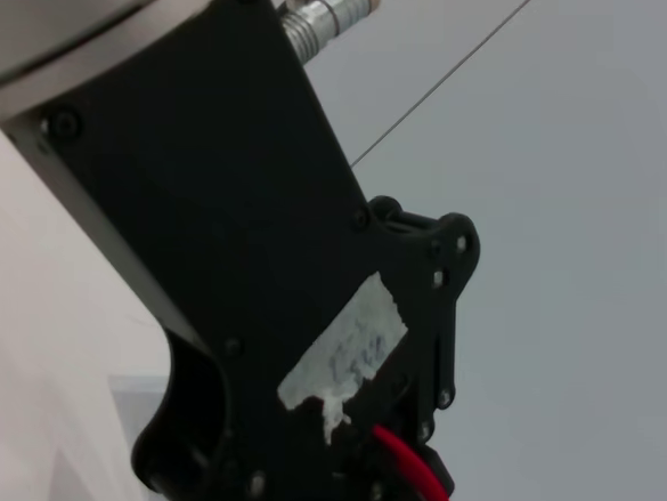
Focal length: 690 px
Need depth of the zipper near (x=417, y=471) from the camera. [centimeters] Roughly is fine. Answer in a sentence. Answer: Looking through the camera, the zipper near (x=417, y=471) is about 17 cm away.
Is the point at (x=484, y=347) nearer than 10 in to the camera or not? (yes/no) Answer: no
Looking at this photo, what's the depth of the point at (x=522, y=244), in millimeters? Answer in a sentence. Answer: The point at (x=522, y=244) appears at a camera distance of 406 mm.
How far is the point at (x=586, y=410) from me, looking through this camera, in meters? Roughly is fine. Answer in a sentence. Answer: The point at (x=586, y=410) lies at roughly 0.36 m from the camera.
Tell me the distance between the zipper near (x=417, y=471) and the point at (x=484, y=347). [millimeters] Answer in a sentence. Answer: The 3D distance between the zipper near (x=417, y=471) and the point at (x=484, y=347) comes to 248 mm.
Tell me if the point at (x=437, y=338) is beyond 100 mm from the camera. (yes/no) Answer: yes
